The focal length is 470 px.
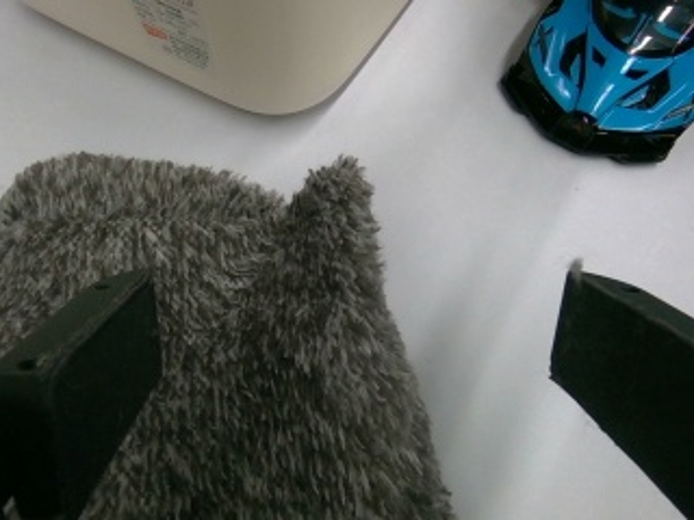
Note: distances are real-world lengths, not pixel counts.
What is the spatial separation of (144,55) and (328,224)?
4.49 inches

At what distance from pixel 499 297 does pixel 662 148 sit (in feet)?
0.269

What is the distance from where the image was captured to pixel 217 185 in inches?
5.68

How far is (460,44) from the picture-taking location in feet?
0.670

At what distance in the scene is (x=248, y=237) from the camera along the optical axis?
138mm

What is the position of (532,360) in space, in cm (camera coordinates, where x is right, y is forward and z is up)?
(5.9, 15.5, -3.2)

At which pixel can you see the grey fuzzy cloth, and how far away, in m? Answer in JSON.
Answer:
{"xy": [213, 326], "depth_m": 0.122}

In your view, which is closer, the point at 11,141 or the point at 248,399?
the point at 248,399

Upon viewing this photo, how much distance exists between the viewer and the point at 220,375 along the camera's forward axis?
114mm

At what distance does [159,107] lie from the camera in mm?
186

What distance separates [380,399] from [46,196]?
0.118 metres

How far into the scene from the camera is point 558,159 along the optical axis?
0.184m

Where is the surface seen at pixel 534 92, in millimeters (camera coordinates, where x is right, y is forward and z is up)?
(70, 180, 63)

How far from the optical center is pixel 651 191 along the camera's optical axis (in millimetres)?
181

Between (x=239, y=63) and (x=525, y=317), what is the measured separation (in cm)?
12.6

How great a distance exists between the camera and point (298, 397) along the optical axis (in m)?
0.109

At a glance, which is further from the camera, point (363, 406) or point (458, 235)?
point (458, 235)

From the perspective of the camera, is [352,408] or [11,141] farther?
[11,141]
